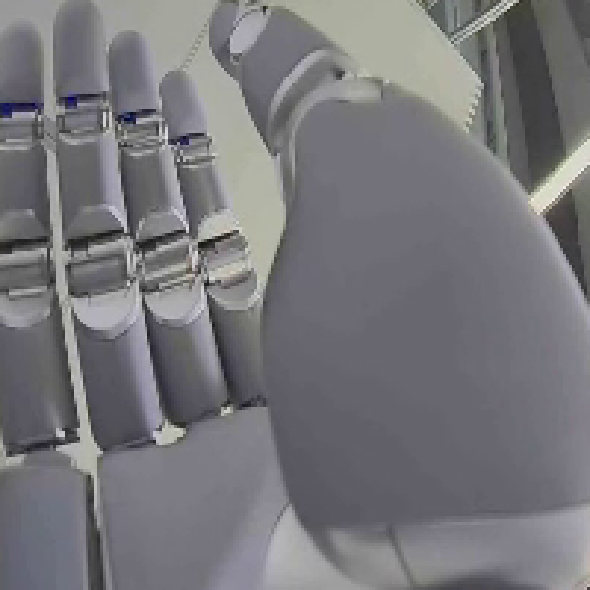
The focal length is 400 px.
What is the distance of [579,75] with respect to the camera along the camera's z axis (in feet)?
7.166

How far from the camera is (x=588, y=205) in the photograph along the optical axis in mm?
2276

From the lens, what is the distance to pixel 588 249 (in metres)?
2.272

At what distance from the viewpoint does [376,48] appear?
4.673 feet
